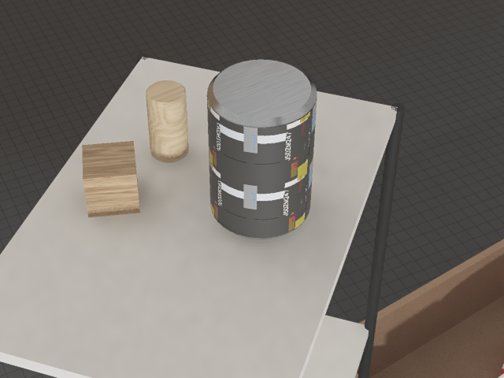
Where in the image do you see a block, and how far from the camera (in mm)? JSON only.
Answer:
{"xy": [110, 179], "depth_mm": 719}

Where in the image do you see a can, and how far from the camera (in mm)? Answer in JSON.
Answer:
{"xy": [261, 147], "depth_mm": 663}

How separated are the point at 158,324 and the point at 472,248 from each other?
3.090ft

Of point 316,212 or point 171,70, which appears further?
point 171,70

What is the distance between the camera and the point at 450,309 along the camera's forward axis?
136.5 centimetres

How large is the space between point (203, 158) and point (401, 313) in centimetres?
57.4

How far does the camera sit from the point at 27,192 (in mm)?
1609

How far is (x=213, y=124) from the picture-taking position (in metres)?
0.674

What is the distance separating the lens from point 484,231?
1.548 metres

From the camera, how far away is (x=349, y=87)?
182.2cm

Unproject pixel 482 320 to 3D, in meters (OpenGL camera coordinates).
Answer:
(0.322, -0.185, -1.411)

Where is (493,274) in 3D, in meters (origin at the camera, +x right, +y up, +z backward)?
(0.332, -0.117, -1.385)

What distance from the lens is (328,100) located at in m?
0.848

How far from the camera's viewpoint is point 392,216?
157.1 centimetres

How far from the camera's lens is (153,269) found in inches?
27.66

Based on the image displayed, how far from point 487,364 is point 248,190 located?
77.4cm

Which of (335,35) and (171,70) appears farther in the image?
(335,35)

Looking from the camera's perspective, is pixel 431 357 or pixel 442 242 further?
pixel 442 242

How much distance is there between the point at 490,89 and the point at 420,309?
0.642 metres
